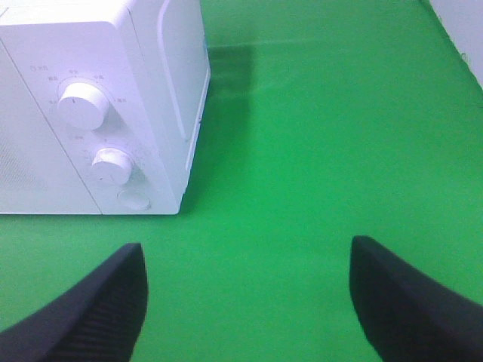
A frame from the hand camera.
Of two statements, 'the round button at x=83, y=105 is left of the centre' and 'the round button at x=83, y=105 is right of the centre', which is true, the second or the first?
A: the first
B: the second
A
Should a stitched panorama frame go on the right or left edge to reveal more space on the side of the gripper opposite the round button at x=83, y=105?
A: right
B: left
A
